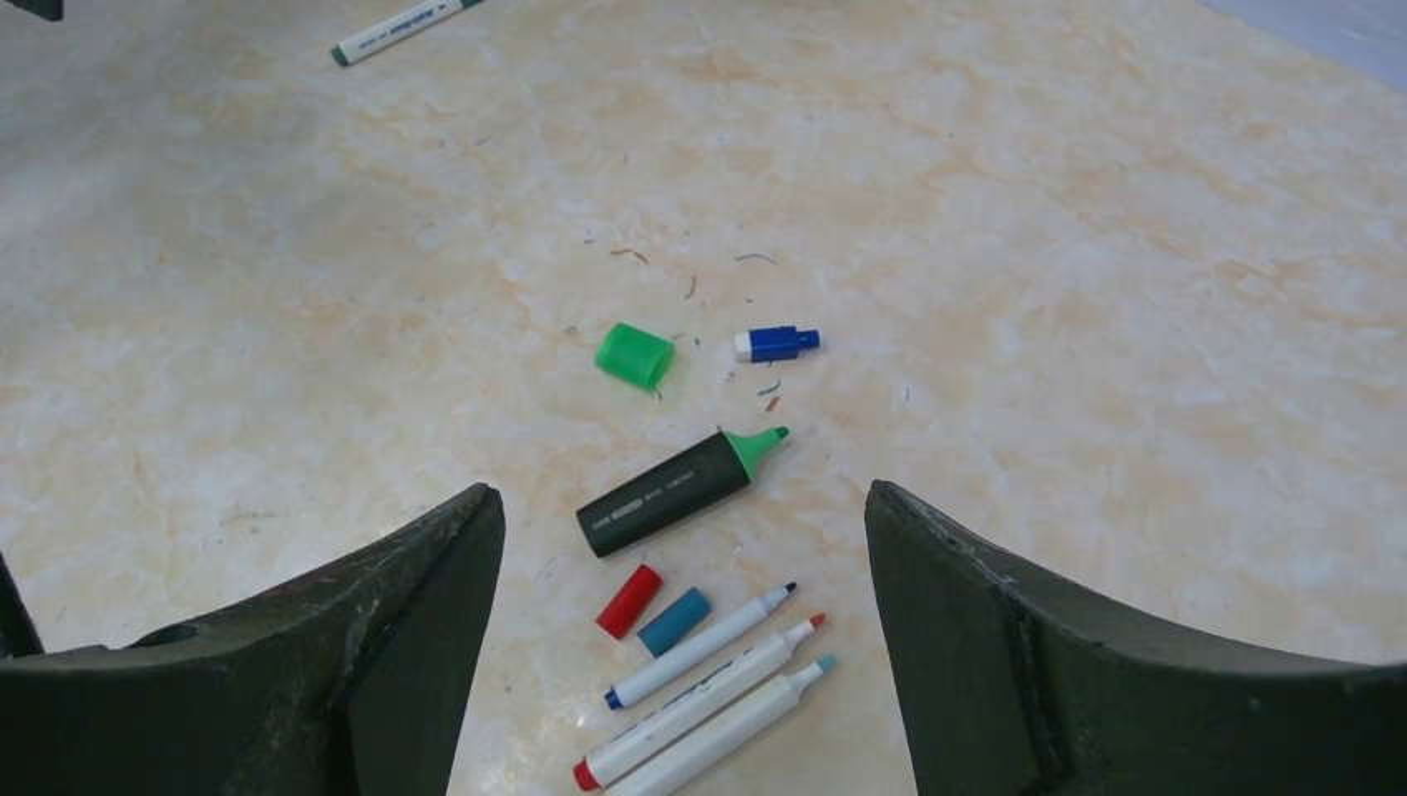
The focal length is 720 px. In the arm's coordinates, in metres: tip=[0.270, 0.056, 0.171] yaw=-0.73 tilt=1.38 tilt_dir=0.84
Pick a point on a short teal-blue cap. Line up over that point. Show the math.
Short teal-blue cap: pixel (674, 621)
Spot straight below the gripper: (705, 645)
Error right in the image ≈ -0.013 m
Error up in the image ≈ 0.010 m
Image right, in the arm's axes = (cos(yaw), sin(yaw)) = (cos(-0.73), sin(-0.73)) = (0.745, -0.667)
Image up, in the arm's axes = (-sin(yaw), cos(yaw)) = (0.667, 0.745)
Move = error right · image right + error up · image up = -0.013 · (0.745, -0.667) + 0.010 · (0.667, 0.745) = (-0.003, 0.016) m
New position = tip + move = (0.270, 0.056) + (-0.003, 0.016) = (0.267, 0.072) m
Length of the move = √((-0.003)² + 0.016²) = 0.016 m
Lined up before moving (within 0.02 m)? 0.016 < 0.02, so yes
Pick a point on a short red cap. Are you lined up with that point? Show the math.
Short red cap: pixel (629, 601)
Spot straight below the gripper: (705, 645)
Error right in the image ≈ -0.031 m
Error up in the image ≈ 0.018 m
Image right, in the arm's axes = (cos(yaw), sin(yaw)) = (cos(-0.73), sin(-0.73)) = (0.745, -0.667)
Image up, in the arm's axes = (-sin(yaw), cos(yaw)) = (0.667, 0.745)
Move = error right · image right + error up · image up = -0.031 · (0.745, -0.667) + 0.018 · (0.667, 0.745) = (-0.011, 0.034) m
New position = tip + move = (0.270, 0.056) + (-0.011, 0.034) = (0.259, 0.090) m
Length of the move = √((-0.011)² + 0.034²) = 0.036 m
Lined up (within 0.02 m)? 0.036 ≥ 0.02, so no
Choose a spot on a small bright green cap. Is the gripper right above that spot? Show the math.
Small bright green cap: pixel (636, 355)
Spot straight below the gripper: (705, 645)
Error right in the image ≈ -0.032 m
Error up in the image ≈ 0.131 m
Image right, in the arm's axes = (cos(yaw), sin(yaw)) = (cos(-0.73), sin(-0.73)) = (0.745, -0.667)
Image up, in the arm's axes = (-sin(yaw), cos(yaw)) = (0.667, 0.745)
Move = error right · image right + error up · image up = -0.032 · (0.745, -0.667) + 0.131 · (0.667, 0.745) = (0.064, 0.119) m
New position = tip + move = (0.270, 0.056) + (0.064, 0.119) = (0.334, 0.175) m
Length of the move = √(0.064² + 0.119²) = 0.135 m
Lined up (within 0.02 m)? 0.135 ≥ 0.02, so no
